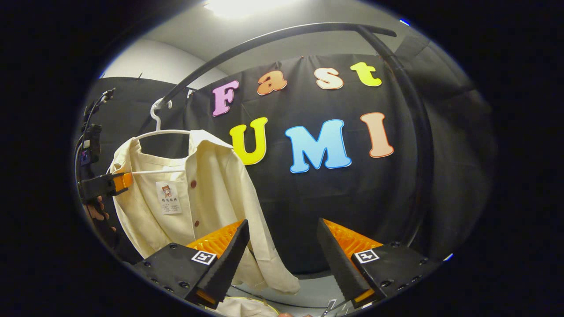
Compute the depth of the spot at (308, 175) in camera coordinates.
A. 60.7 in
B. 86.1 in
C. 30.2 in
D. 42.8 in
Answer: C. 30.2 in
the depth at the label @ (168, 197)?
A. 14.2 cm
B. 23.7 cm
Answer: B. 23.7 cm
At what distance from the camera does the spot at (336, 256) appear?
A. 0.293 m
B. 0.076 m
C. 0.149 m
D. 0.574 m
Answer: B. 0.076 m
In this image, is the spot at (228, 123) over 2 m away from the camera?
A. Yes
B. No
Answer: B. No
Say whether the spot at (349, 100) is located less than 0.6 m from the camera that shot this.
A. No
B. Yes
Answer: A. No
